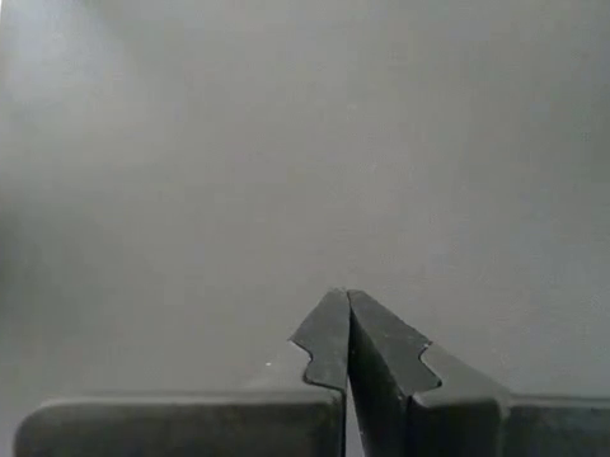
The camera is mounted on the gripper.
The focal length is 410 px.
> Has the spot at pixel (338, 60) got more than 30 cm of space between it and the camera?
no
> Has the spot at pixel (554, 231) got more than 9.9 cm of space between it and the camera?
yes
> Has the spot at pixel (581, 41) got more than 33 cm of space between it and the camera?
no
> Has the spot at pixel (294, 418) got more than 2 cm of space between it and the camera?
yes
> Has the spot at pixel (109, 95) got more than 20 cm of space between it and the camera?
yes
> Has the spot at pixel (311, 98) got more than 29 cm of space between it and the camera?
no
